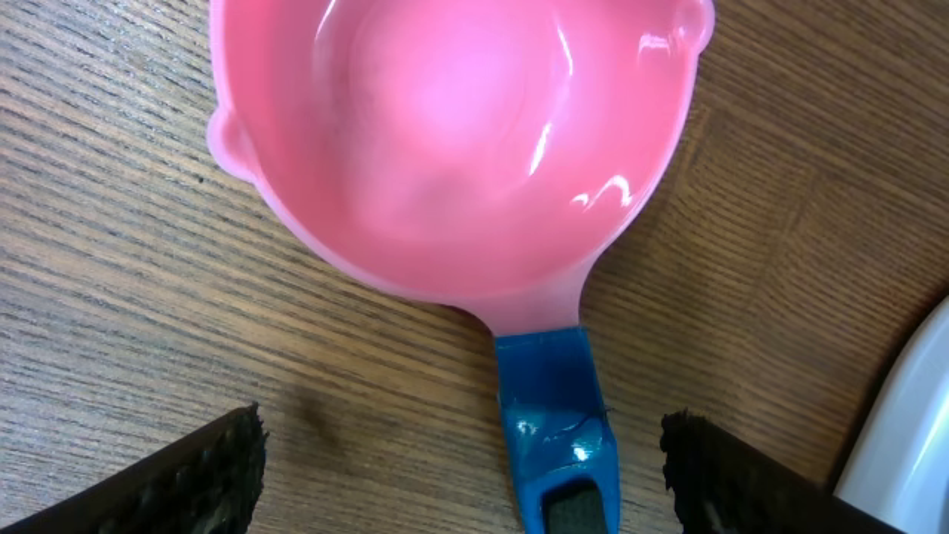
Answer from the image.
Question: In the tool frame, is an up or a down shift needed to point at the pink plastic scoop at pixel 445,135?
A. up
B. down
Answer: A

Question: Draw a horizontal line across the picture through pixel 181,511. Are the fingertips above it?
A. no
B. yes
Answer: B

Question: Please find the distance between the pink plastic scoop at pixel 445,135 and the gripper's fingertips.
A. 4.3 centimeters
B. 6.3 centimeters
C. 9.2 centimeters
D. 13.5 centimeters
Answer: B

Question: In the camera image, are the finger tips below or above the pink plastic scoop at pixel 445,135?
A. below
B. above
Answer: A

